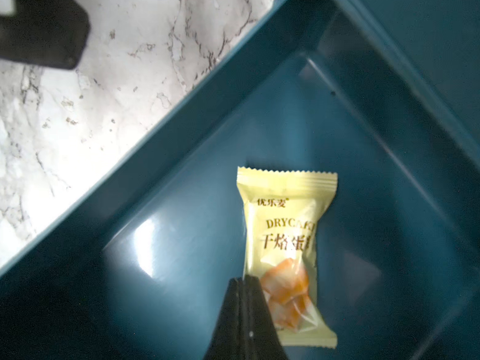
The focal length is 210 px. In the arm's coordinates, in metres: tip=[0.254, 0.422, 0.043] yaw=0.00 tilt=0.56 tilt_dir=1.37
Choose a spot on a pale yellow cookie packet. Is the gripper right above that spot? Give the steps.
Pale yellow cookie packet: pixel (286, 199)
Spot straight below the gripper: (232, 271)
Gap right in the picture: about 0.026 m
Gap up in the picture: about 0.040 m
Picture right, in the arm's axes = (cos(yaw), sin(yaw)) = (cos(0.00), sin(0.00)) = (1.000, 0.000)
Picture up, in the arm's axes = (-sin(yaw), cos(yaw)) = (0.000, 1.000)
Move = gap right * picture right + gap up * picture up = 0.026 * (1.000, 0.000) + 0.040 * (0.000, 1.000) = (0.026, 0.040) m
Goal = tip + move = (0.254, 0.422) + (0.026, 0.040) = (0.280, 0.462) m
Length of the move = sqrt(0.026^2 + 0.040^2) = 0.048 m
Lined up (within 0.02 m)? 0.048 >= 0.02, so no
